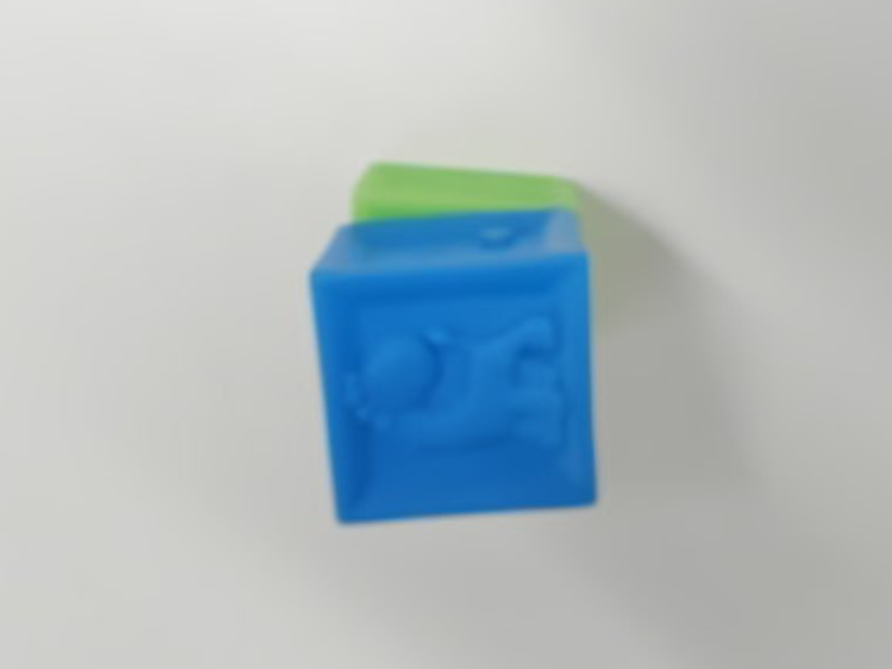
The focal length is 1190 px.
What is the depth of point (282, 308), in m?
0.33
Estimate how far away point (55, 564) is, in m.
0.36
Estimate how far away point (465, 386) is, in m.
0.23
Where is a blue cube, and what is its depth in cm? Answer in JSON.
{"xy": [451, 322], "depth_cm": 23.1}
